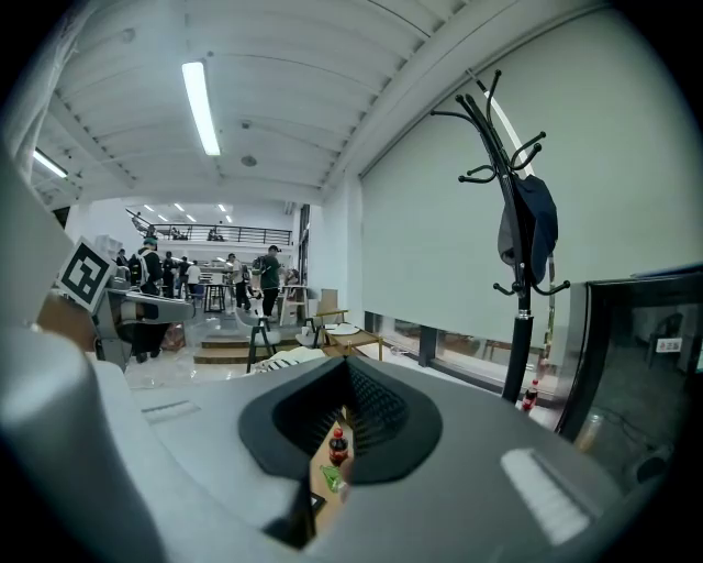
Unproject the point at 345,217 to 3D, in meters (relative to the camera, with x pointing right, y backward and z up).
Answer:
(-0.042, -2.035, 0.764)

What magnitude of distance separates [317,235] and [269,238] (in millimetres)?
2747

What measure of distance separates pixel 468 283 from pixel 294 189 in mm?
3037

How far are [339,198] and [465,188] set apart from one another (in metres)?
1.728

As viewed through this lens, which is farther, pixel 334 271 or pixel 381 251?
pixel 334 271

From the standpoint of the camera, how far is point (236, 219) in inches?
178.83

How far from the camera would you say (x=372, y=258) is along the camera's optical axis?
1832 millimetres

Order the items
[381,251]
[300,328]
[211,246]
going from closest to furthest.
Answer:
[381,251] → [300,328] → [211,246]

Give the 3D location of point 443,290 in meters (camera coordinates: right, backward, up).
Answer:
(0.644, -1.042, -0.092)

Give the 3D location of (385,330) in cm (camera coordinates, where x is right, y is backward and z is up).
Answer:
(42.9, -189.2, -62.8)

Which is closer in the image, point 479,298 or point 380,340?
point 479,298

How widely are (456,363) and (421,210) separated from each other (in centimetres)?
121.3

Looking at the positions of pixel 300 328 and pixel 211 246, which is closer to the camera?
pixel 300 328

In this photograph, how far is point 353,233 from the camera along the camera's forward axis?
2.014 meters

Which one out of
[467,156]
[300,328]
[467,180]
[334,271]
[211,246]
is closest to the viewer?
[467,180]

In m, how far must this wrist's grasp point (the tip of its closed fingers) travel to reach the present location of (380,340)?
1.076

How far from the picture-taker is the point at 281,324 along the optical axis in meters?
2.838

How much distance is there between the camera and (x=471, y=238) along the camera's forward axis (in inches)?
33.72

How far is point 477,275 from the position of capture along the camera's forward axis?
83.0cm

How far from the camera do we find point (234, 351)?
6.310ft

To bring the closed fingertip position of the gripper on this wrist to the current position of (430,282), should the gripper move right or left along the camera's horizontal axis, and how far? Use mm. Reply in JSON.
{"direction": "right", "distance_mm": 602}

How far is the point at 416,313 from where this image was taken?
1.250 meters

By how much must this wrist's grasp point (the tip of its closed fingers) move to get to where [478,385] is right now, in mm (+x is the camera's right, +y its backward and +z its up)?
(843, -691, -644)

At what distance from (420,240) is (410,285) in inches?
14.69

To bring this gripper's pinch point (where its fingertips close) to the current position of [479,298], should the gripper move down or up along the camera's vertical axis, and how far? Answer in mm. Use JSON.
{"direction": "down", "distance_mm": 69}

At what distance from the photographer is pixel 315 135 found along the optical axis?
1.680 metres

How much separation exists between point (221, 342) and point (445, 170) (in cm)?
319.6
